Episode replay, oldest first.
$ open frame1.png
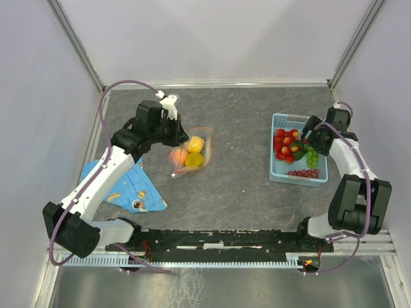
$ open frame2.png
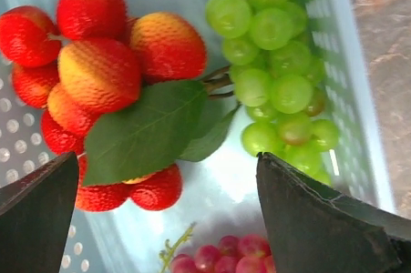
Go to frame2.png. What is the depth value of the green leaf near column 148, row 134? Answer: approx. 171 millimetres
